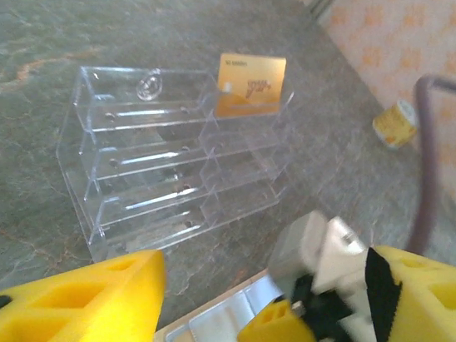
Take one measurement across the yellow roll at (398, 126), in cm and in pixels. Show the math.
Real span ≈ 7.1 cm
Edges: (387, 110), (409, 141)
Span in the image = √((409 - 387)² + (141 - 110)²) = 38 px
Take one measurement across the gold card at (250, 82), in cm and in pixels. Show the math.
Real span ≈ 5.7 cm
Edges: (248, 114), (253, 55)
Span in the image = √((253 - 248)² + (114 - 55)²) = 59 px
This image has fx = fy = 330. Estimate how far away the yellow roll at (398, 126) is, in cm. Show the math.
Depth = focal length × real span / span in the image = 330 × 7.1 / 38 = 61.7 cm
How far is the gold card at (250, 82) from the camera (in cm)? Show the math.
Depth = focal length × real span / span in the image = 330 × 5.7 / 59 = 31.9 cm
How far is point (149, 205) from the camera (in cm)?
27.7
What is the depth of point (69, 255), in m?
0.223
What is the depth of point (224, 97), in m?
0.291
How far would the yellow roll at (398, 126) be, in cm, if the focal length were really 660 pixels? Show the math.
Depth = focal length × real span / span in the image = 660 × 7.1 / 38 = 123.3 cm
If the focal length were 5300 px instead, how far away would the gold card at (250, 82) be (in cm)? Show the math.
Depth = focal length × real span / span in the image = 5300 × 5.7 / 59 = 512.0 cm
